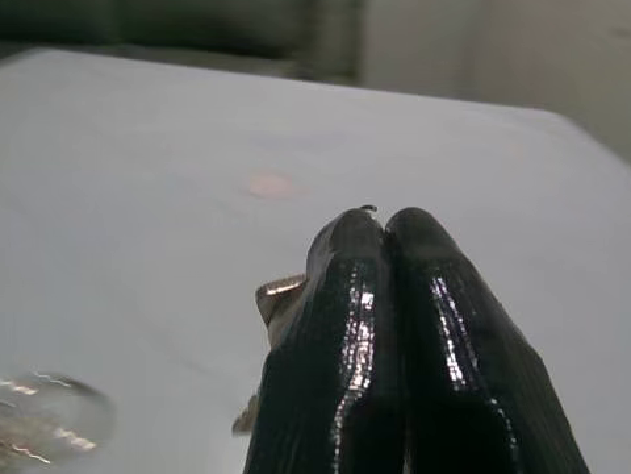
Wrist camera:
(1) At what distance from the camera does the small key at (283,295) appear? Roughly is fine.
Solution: 11 centimeters.
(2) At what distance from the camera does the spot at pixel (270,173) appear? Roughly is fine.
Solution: 46 centimeters.
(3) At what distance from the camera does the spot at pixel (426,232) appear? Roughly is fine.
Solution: 8 centimeters.
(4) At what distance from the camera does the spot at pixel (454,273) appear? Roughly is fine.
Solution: 7 centimeters.
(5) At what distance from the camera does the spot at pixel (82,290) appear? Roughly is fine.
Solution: 30 centimeters.
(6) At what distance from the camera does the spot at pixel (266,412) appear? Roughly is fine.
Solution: 6 centimeters.
